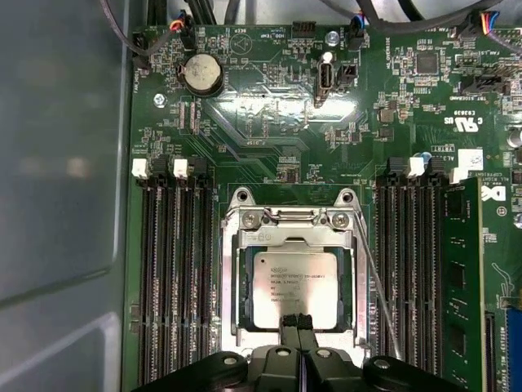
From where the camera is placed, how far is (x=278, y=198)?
0.566ft

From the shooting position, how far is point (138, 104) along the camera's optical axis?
178 mm

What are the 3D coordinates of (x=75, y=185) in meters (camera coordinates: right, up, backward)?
(-0.076, 0.007, -0.132)

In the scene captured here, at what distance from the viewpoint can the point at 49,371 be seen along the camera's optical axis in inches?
4.77

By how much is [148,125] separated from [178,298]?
95mm

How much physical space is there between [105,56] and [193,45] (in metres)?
0.05

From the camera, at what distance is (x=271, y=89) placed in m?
0.18

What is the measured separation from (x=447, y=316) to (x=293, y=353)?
0.10 metres

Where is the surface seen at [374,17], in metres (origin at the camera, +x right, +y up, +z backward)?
(0.056, 0.090, -0.157)

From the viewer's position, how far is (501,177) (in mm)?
171

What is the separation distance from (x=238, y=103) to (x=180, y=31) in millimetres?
46

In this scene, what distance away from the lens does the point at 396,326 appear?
0.17 meters

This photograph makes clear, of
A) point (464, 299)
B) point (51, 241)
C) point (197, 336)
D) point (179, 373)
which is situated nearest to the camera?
point (179, 373)

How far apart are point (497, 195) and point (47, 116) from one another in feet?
0.70

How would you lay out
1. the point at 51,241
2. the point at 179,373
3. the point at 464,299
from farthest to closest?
the point at 464,299 → the point at 51,241 → the point at 179,373

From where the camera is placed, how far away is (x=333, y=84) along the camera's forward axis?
0.18 m

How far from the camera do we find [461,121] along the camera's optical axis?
6.81 inches

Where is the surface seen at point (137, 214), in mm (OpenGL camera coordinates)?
(-65, -6, -172)

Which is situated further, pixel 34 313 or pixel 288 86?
pixel 288 86

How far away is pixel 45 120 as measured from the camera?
4.47 inches

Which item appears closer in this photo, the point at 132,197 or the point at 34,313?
the point at 34,313

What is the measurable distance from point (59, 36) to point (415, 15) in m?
0.18

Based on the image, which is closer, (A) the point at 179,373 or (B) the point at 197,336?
(A) the point at 179,373
